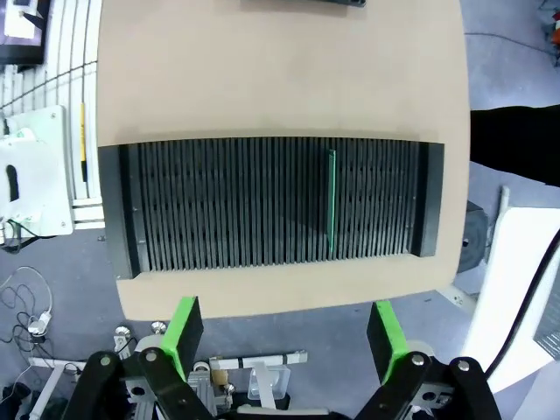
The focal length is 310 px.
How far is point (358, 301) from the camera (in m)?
0.51
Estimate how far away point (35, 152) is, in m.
0.42
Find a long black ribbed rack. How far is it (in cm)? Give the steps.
Location: (220, 206)
Endpoints: (279, 137), (288, 263)
Span in pixels = √((288 − 279)² + (263 − 137)²) = 126 px
Actual span ≈ 17.7 cm
Distance = focal length × actual span / span in pixels = 310 × 17.7 / 126 = 43.5 cm
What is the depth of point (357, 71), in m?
0.42
